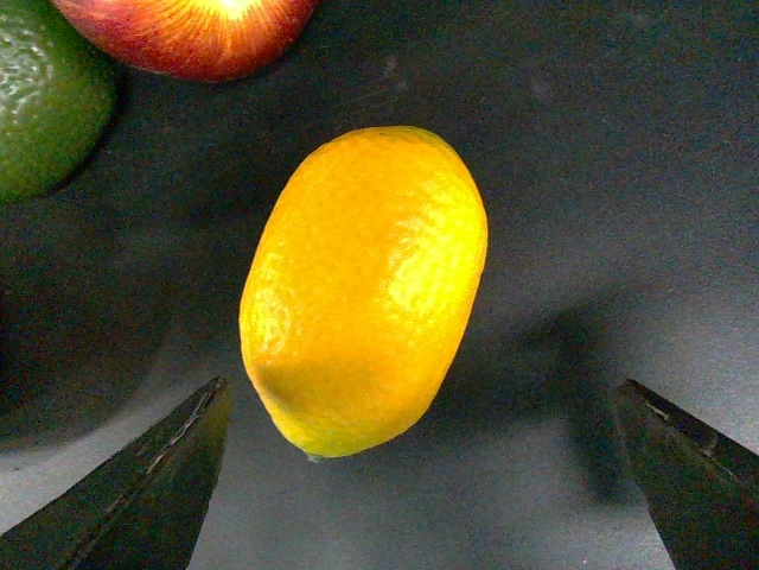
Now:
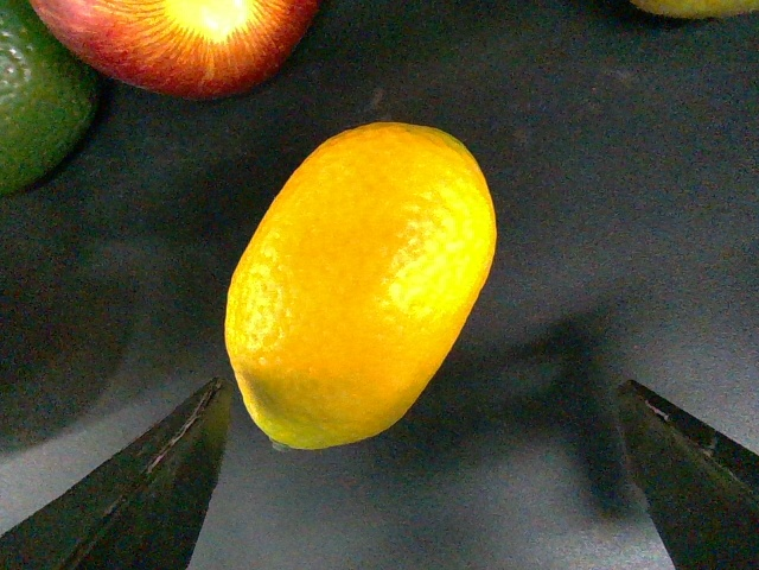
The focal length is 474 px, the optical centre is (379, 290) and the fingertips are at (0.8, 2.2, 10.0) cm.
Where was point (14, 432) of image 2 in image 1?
[62, 424]
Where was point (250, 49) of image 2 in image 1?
[265, 24]
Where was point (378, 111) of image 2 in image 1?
[392, 79]
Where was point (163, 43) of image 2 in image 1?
[181, 23]
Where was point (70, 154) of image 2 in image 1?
[93, 150]
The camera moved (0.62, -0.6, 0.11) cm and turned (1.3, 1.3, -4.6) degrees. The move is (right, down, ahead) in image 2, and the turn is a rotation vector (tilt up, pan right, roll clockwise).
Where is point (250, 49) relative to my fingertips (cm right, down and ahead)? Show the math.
In image 1: (265, 24)
Lens distortion: small
With the camera's turn undone = (265, 24) rotated by (-1.3, -1.3, 4.6) degrees = (276, 28)
Shift in x = 276 − 250 = 26 px
Pixels from centre = 276 − 379 = -103 px
Depth = (focal length × move right − pixels from centre × move ahead) / shift = (474 × 0.62 − (-103) × 0.11) / 26 = (293.88 − (-11.33)) / 26 = 305.21 / 26 = 11.7 cm
Right of the camera = (x − centre x) × depth / focal length = (250 − 379) × 11.7 / 474 = -3.2 cm
Down from the camera = (y − centre y) × depth / focal length = (49 − 290) × 11.7 / 474 = -5.9 cm
From the fingertips = (right, down, depth) − fingertips = (-3.2, -5.9, 11.7) − (0.8, 2.2, 10.0) = (-4.0, -8.1, 1.7) cm
Is that point where the fingertips would close? no
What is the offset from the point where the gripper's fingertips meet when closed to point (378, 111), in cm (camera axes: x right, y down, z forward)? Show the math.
In image 1: (392, 79)
Lens distortion: small
With the camera's turn undone = (392, 79) rotated by (-1.3, -1.3, 4.6) degrees = (397, 93)
Shift in x = 397 − 378 = 19 px
Pixels from centre = 397 − 379 = 18 px
Depth = (focal length × move right − pixels from centre × move ahead) / shift = (474 × 0.62 − 18 × 0.11) / 19 = (293.88 − 1.98) / 19 = 291.9 / 19 = 15.4 cm
Right of the camera = (x − centre x) × depth / focal length = (378 − 379) × 15.4 / 474 = 0.0 cm
Down from the camera = (y − centre y) × depth / focal length = (111 − 290) × 15.4 / 474 = -5.8 cm
From the fingertips = (right, down, depth) − fingertips = (0.0, -5.8, 15.4) − (0.8, 2.2, 10.0) = (-0.8, -8.0, 5.4) cm
Is that point where the fingertips would close? no
